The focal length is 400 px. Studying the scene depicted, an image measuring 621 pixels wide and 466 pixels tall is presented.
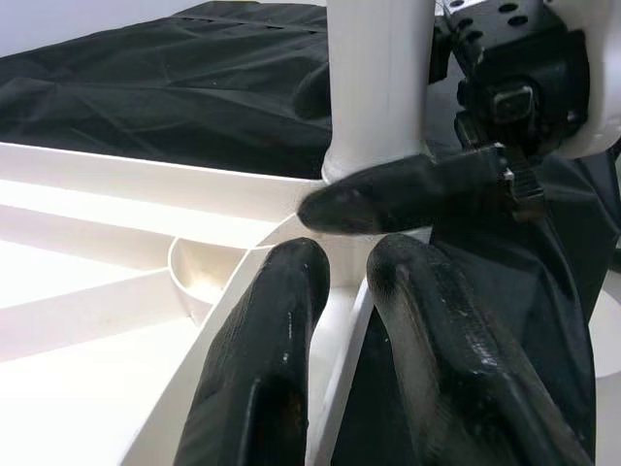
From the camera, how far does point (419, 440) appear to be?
0.07m

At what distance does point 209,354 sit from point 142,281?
150 mm

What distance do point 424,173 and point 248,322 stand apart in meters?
0.09

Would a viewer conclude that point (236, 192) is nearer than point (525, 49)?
No

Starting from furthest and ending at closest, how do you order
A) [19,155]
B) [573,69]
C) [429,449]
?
1. [19,155]
2. [573,69]
3. [429,449]

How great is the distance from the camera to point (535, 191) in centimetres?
12.8

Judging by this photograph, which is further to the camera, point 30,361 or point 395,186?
point 30,361

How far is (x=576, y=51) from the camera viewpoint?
127mm

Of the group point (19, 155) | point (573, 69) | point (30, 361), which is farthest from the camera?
point (19, 155)

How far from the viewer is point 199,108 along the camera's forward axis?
1.149ft

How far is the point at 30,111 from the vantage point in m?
0.36

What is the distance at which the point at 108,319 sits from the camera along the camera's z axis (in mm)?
202

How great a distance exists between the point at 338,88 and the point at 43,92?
366 mm

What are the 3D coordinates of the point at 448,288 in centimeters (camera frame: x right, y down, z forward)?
(2.3, 1.0, 6.8)

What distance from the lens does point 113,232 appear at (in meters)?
0.23

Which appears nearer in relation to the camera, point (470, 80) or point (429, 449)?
point (429, 449)

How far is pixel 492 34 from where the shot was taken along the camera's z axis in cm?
13.7

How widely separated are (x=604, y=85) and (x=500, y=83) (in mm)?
31

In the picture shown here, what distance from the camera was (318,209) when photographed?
0.15 m

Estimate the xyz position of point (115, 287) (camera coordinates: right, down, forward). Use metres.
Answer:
(-0.102, 0.028, 0.203)

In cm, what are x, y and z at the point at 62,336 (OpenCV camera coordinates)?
(-12.8, 5.3, 19.9)

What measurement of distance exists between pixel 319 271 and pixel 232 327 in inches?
1.06

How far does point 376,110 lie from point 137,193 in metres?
0.16
